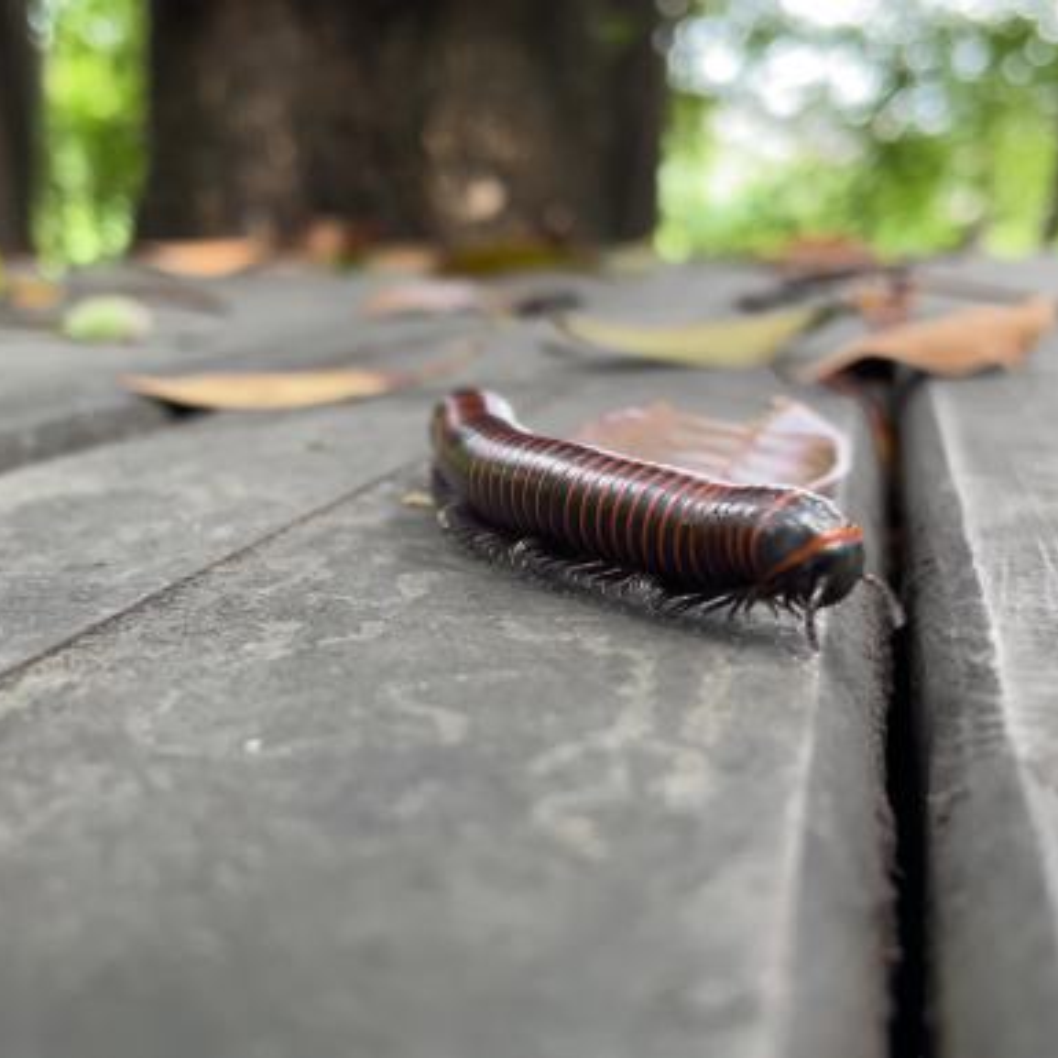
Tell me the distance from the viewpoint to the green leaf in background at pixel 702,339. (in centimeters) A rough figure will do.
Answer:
41 cm.
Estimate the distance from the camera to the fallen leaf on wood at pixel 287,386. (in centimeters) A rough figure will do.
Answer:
39 cm.
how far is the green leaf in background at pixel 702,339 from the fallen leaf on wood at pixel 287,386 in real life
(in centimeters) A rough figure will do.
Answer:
8 cm.
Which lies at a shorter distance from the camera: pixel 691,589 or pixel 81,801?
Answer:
Pixel 81,801.
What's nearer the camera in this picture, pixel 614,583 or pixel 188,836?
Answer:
Pixel 188,836.
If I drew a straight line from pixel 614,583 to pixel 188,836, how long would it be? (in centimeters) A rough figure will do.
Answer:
8 cm.
